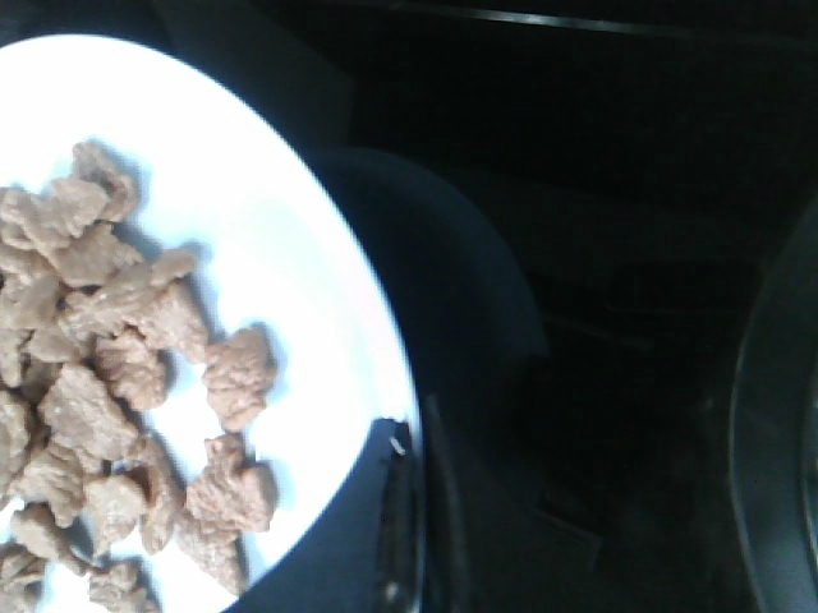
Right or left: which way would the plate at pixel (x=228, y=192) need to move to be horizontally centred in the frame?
Right
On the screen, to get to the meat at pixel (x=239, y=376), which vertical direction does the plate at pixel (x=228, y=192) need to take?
Down
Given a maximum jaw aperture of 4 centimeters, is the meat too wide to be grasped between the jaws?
No
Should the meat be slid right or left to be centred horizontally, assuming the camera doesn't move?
Right
